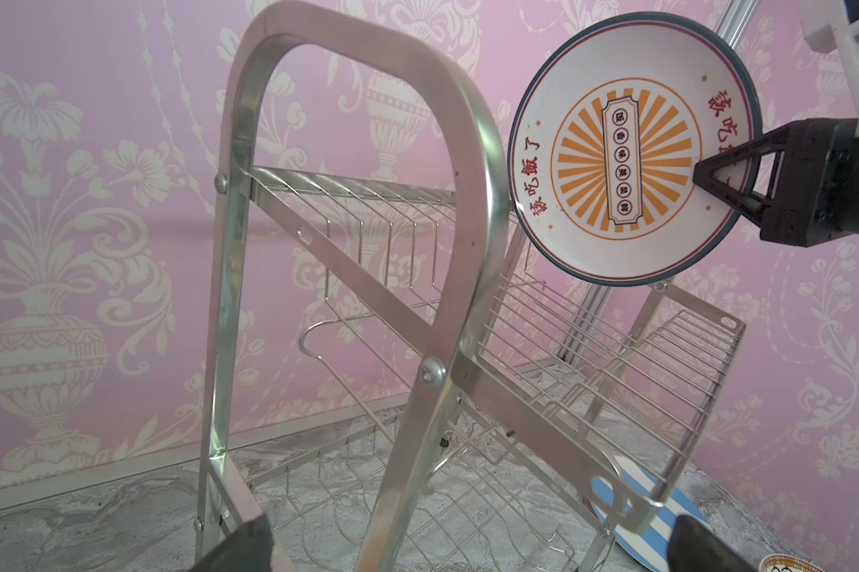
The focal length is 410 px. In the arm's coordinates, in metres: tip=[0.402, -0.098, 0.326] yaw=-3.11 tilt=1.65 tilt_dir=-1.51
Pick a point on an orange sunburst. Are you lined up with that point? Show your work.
Orange sunburst: at (624, 155)
Where the gripper would land if it went straight down: below the image
Gap right in the image: about 0.106 m
Gap up in the image: about 0.301 m
Image right, in the arm's axes = (cos(yaw), sin(yaw)) = (cos(-3.11), sin(-3.11)) = (-1.000, -0.032)
Image up, in the arm's axes = (-sin(yaw), cos(yaw)) = (0.032, -1.000)
Move = gap right * image right + gap up * image up = 0.106 * (-1.000, -0.032) + 0.301 * (0.032, -1.000) = (-0.096, -0.304) m
Target = tip + move = (0.402, -0.098) + (-0.096, -0.304) = (0.306, -0.402) m
Distance to move = sqrt((-0.096)^2 + (-0.304)^2) = 0.319 m
Lined up (within 0.02 m)? 0.319 >= 0.02, so no
